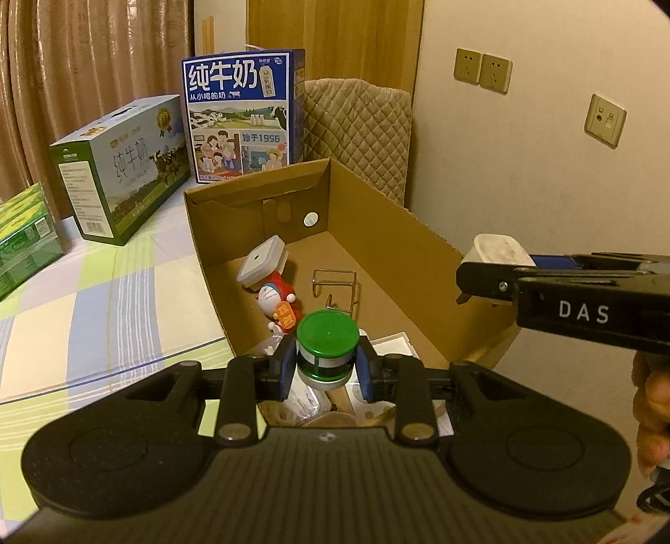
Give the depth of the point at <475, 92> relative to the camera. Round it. Its depth is about 65 centimeters.
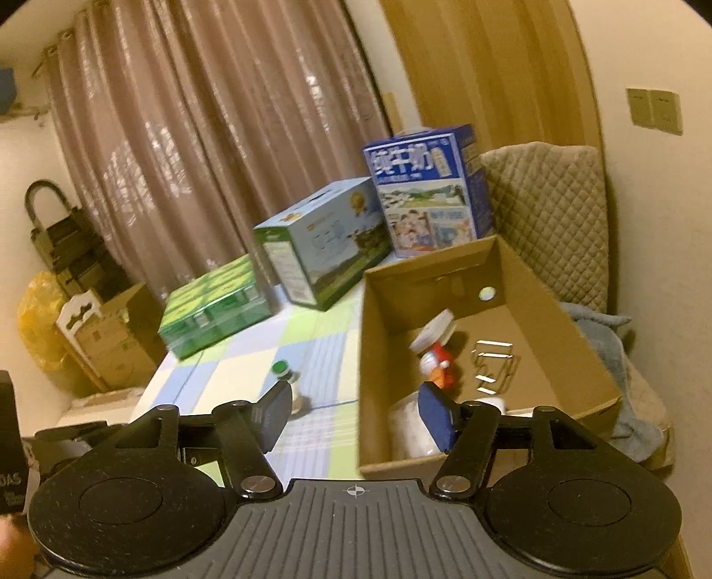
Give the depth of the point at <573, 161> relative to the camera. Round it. Its depth is about 62 centimeters.
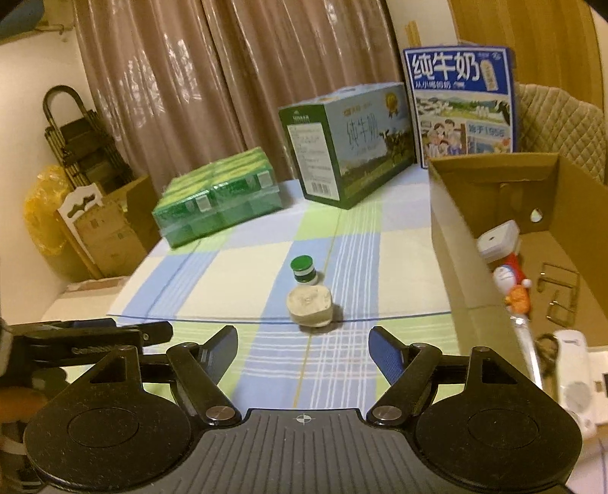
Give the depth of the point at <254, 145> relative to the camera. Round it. Its depth is about 139 centimeters.
